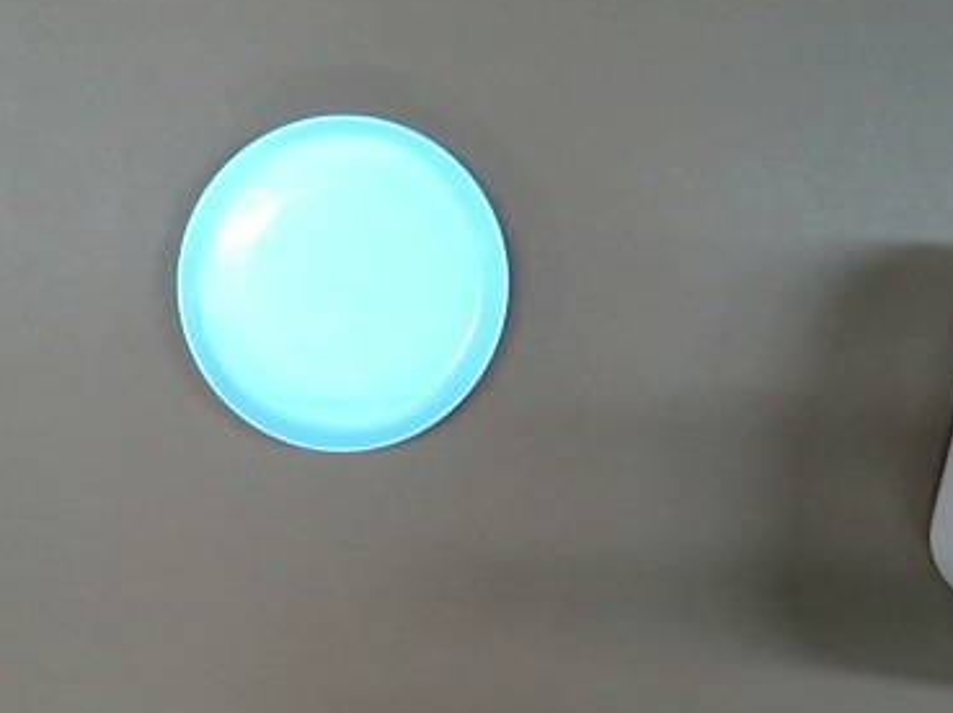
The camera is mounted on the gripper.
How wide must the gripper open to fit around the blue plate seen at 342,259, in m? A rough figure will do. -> Around 0.18 m, I'd say.
